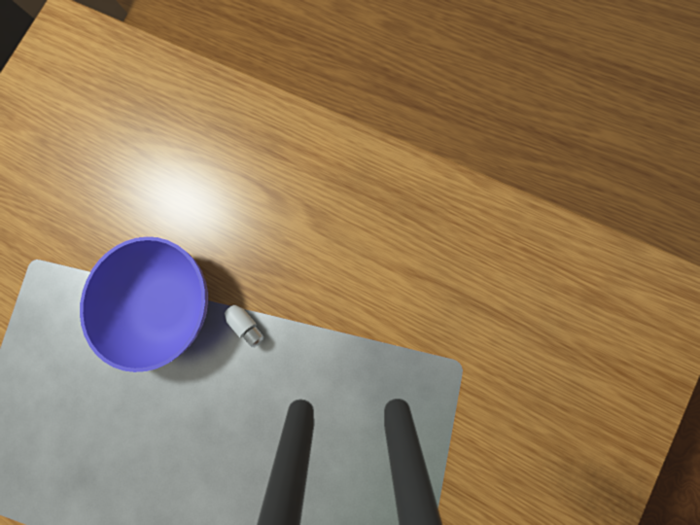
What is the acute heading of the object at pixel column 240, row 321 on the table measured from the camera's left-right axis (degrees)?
47
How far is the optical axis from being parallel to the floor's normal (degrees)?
10
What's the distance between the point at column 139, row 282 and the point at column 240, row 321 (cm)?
10.8
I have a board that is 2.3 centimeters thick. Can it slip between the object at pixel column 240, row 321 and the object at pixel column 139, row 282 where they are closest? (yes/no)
no
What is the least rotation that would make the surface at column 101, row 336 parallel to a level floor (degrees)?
66
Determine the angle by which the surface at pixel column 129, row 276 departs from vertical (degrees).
52
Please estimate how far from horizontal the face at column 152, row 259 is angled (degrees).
42
